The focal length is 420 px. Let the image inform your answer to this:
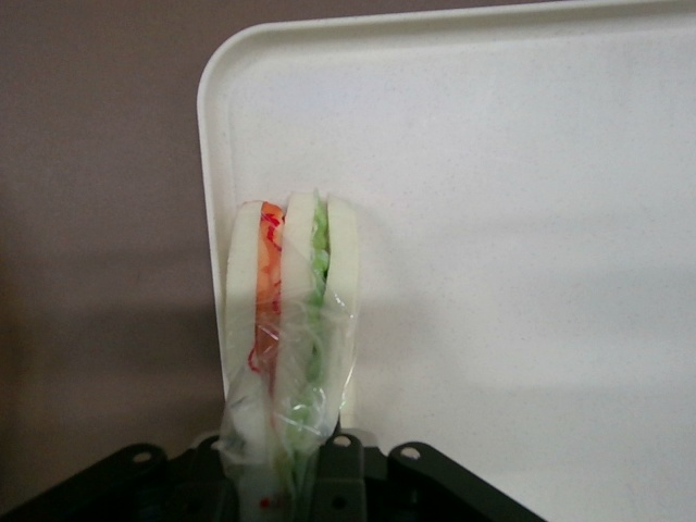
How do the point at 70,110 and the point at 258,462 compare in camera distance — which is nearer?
the point at 258,462

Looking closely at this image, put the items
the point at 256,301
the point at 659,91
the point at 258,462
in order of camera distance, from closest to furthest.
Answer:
1. the point at 258,462
2. the point at 256,301
3. the point at 659,91

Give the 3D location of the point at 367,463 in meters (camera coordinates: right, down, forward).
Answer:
(0.004, 0.052, 0.111)

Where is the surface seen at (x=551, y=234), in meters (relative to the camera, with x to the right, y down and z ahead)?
(0.094, -0.015, 0.196)

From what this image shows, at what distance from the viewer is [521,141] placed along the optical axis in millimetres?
192

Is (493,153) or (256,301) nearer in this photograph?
(256,301)

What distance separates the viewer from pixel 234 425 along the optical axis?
4.62 inches

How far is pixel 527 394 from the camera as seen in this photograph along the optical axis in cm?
20.3

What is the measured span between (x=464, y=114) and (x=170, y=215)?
0.476ft

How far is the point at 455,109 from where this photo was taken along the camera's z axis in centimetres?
19.1

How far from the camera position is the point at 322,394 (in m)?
0.124

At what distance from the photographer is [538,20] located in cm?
18.7

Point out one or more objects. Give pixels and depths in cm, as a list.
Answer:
- sandwich (289,315): 14.0 cm
- cream tray (522,218): 19.6 cm

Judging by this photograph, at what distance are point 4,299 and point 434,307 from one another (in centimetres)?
20.8

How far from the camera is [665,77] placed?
18.9cm

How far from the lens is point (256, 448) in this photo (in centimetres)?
11.3

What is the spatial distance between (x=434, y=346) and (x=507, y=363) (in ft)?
0.119

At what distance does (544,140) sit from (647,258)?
7.4 cm
